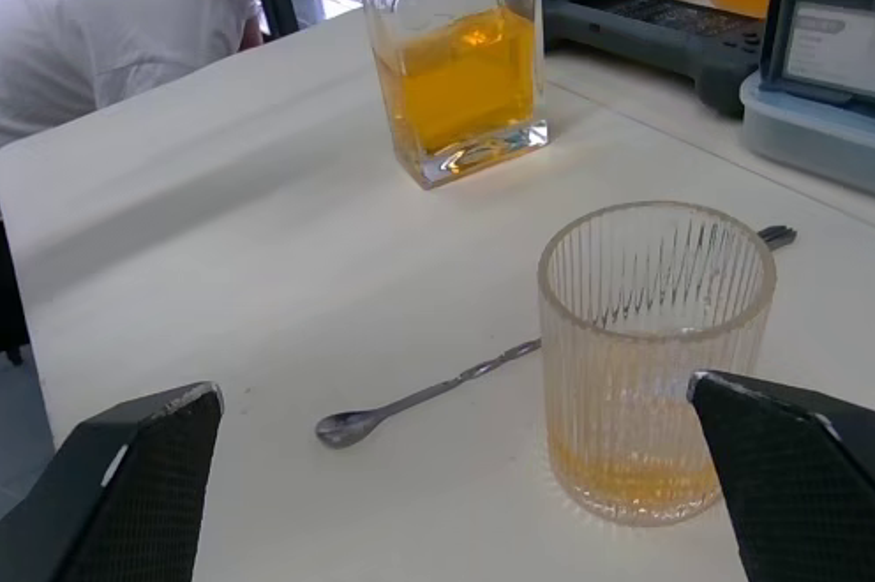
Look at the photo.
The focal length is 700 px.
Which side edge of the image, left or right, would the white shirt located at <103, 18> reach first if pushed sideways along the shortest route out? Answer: Left.
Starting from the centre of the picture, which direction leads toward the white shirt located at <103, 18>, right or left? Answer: Left.
